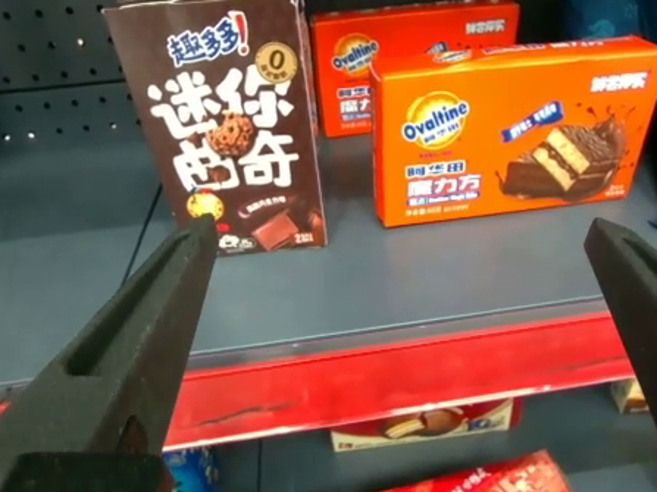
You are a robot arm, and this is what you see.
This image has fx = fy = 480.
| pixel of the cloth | no cloth visible |
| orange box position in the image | (521, 129) |
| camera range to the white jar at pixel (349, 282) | white jar not visible |
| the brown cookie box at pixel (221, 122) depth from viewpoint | 0.255 metres |
